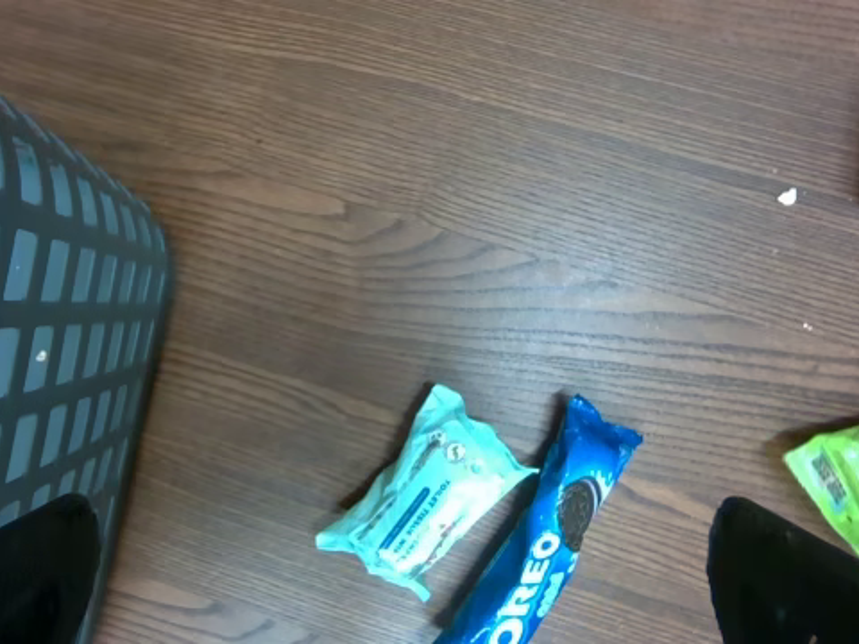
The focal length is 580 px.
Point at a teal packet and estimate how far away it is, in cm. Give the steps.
Position in the image: (455, 471)
Edges: (372, 573), (487, 425)
Size in pixels = √((487 − 372)² + (573 − 425)²) = 187 px
Real size ≈ 11.6 cm
Distance from the camera = focal length × real size / size in pixels = 580 × 11.6 / 187 = 36.0 cm
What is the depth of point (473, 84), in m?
0.388
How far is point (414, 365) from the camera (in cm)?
39.1
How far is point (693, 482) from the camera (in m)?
0.385
